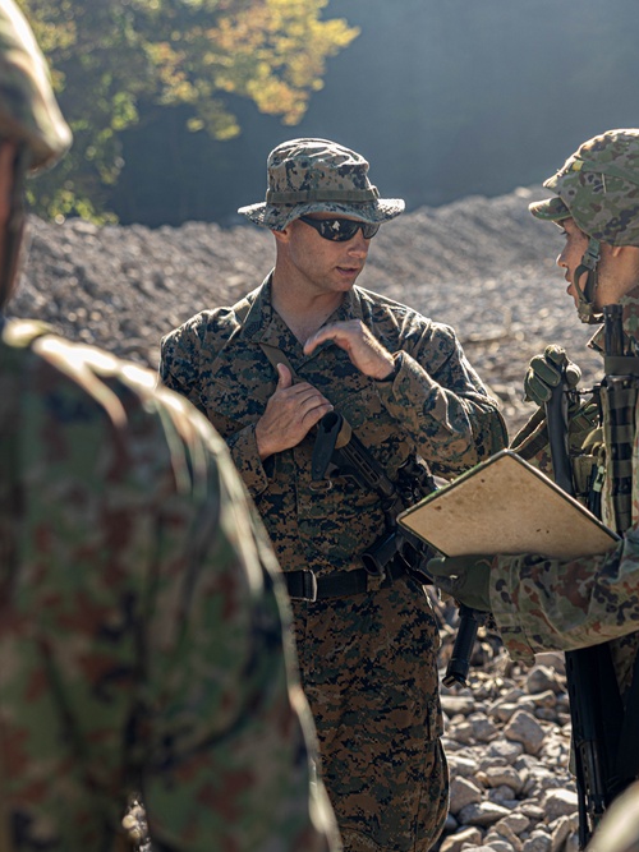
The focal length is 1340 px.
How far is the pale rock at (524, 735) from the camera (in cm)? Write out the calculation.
Edges: (508, 720), (544, 745)
Actual size ≈ 19.1 cm
Size in pixels = √((544 - 508)² + (745 - 720)²) = 44 px
Depth = focal length × actual size / size in pixels = 1340 × 19.1 / 44 = 581.7 cm
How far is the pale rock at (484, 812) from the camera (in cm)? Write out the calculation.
Edges: (459, 810), (509, 814)
Actual size ≈ 19.4 cm
Size in pixels = √((509 - 459)² + (814 - 810)²) = 50 px
Depth = focal length × actual size / size in pixels = 1340 × 19.4 / 50 = 519.9 cm
